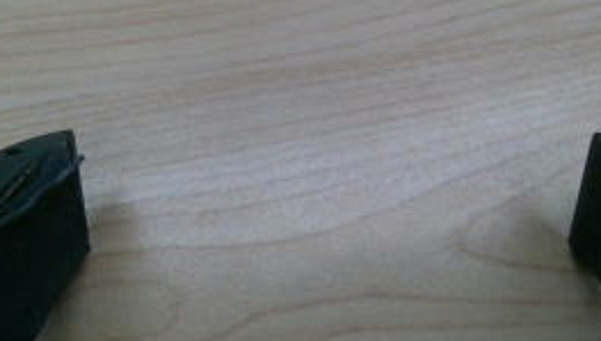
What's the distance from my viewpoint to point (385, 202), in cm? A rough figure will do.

About 10cm

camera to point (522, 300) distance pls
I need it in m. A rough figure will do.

About 0.10m

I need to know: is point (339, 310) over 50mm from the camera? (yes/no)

Yes

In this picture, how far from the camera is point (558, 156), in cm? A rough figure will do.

About 11cm

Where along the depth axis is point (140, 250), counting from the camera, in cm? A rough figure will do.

About 10cm

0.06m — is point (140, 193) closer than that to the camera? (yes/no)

No

